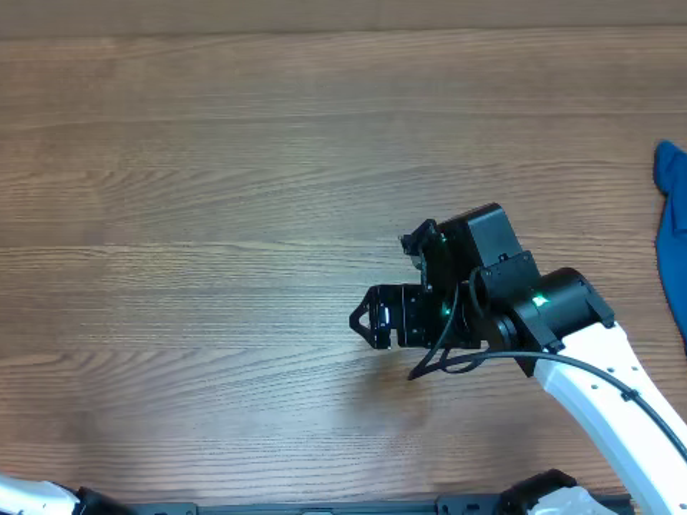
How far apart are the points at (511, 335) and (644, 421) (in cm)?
11.0
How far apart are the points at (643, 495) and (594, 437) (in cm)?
5.1
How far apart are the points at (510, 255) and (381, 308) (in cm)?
15.0
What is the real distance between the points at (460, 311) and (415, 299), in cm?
5.6
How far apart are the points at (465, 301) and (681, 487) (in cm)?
24.0
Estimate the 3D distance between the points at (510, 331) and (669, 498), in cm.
15.5
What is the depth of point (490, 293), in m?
0.573
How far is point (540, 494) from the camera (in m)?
0.677
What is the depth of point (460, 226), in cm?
59.3
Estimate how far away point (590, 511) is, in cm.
61.7
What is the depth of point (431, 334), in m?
0.668
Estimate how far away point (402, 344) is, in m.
0.663
